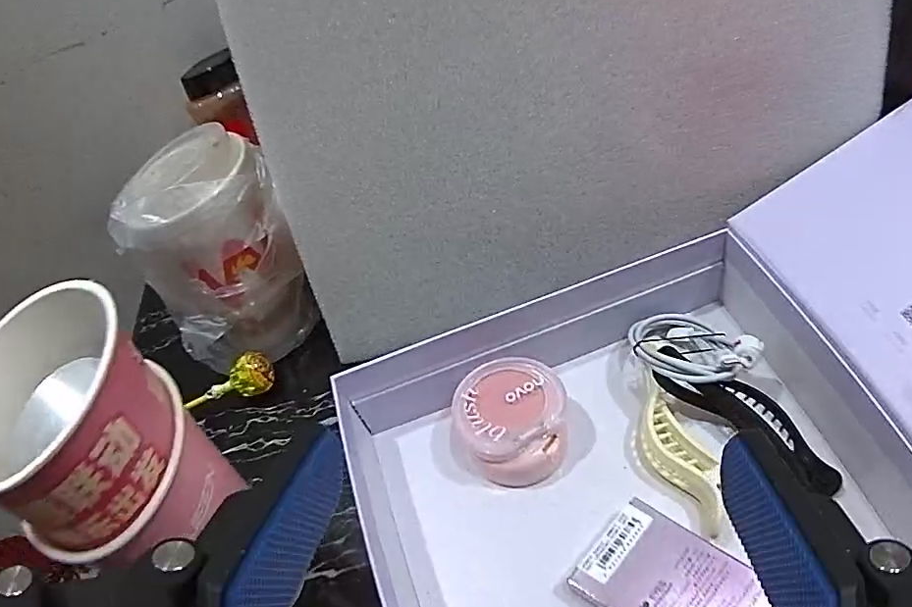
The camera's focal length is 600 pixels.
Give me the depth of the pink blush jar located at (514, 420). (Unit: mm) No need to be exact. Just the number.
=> 276
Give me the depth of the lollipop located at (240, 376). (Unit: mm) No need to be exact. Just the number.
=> 333
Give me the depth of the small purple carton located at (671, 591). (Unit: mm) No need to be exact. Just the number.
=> 222
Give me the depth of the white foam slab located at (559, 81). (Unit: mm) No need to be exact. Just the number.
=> 271
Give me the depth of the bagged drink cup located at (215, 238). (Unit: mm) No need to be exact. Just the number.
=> 296
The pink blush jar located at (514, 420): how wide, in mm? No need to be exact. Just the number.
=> 55
